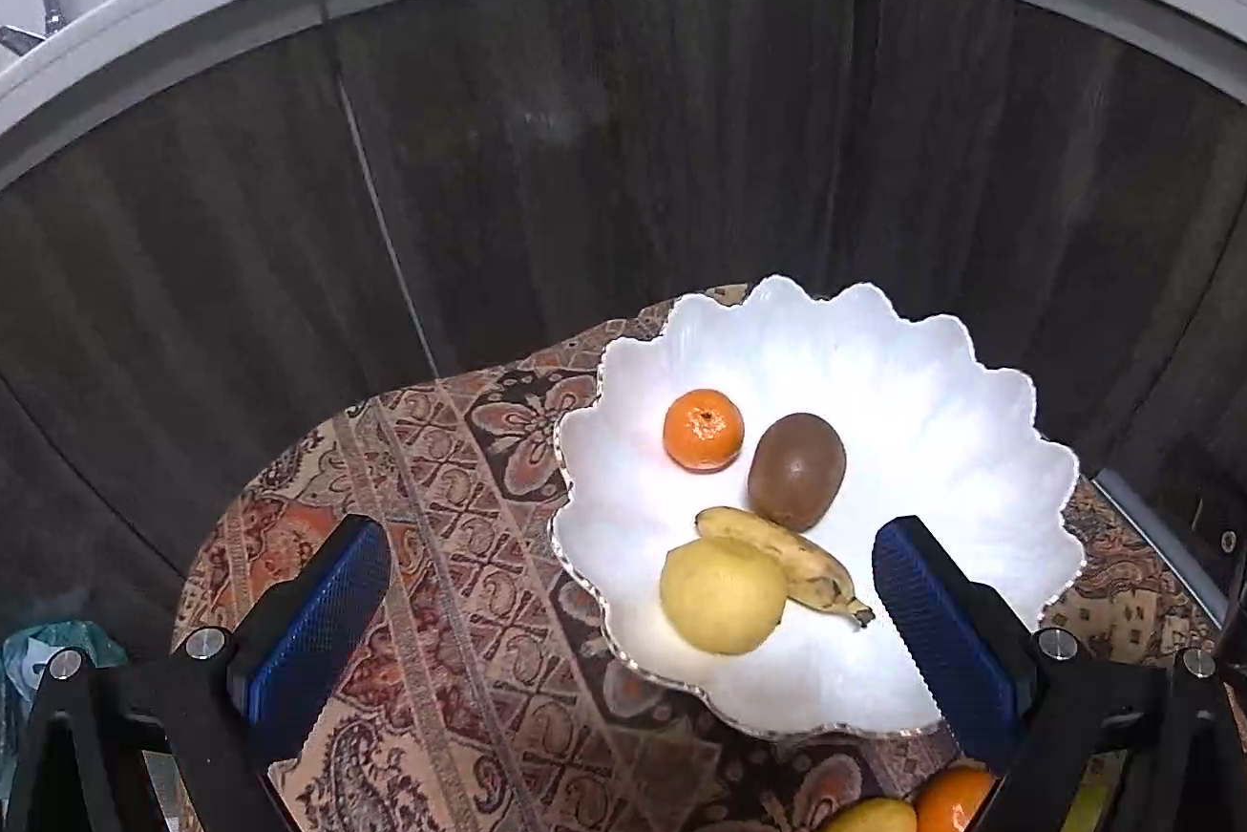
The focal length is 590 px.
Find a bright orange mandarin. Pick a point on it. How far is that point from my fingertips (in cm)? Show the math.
Where the fingertips would meet: pixel (630, 505), depth ≈ 13.1 cm
Bright orange mandarin: pixel (704, 426), depth ≈ 32.6 cm
Forward = object depth − fingertip depth = 32.6 − 13.1 = 19.5 cm
Right of the fingertips ≈ 4.1 cm
Down from the fingertips ≈ 0.7 cm
Total distance = √(forward² + right² + down²) = √(19.5² + 4.1² + 0.7²) = 19.9 cm
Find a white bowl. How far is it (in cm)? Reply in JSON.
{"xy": [942, 443], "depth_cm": 32.3}
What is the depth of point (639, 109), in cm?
44.0
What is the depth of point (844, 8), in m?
0.453
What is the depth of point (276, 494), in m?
0.346
